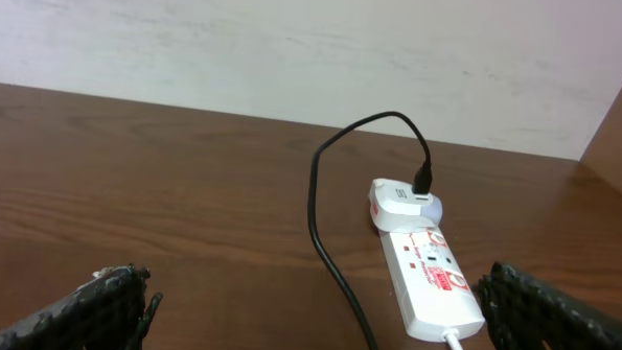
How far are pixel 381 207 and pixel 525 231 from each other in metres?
0.217

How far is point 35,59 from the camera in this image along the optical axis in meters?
0.556

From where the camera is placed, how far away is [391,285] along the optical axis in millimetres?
313

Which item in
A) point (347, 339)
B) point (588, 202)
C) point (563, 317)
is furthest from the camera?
point (588, 202)

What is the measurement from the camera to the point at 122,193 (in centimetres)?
37.6

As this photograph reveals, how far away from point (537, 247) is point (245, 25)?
51.1 cm

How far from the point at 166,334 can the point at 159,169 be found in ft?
0.773

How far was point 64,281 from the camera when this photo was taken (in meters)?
0.271

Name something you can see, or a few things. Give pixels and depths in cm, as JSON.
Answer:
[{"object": "white adapter", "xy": [399, 200], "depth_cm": 34.2}]

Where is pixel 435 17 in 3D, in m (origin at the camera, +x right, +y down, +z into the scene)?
(0.195, -0.248, 0.531)

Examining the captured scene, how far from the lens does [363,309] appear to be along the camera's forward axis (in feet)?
0.939

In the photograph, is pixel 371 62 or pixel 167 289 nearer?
pixel 167 289

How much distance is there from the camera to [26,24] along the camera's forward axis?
0.528 metres

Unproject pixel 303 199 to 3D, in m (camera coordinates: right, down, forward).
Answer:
(-0.009, 0.029, 0.413)

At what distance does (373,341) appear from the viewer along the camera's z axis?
0.856 ft

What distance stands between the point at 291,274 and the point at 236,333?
7.4 centimetres

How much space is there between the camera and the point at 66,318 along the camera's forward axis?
64 mm

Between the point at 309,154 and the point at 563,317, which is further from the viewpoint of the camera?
the point at 309,154
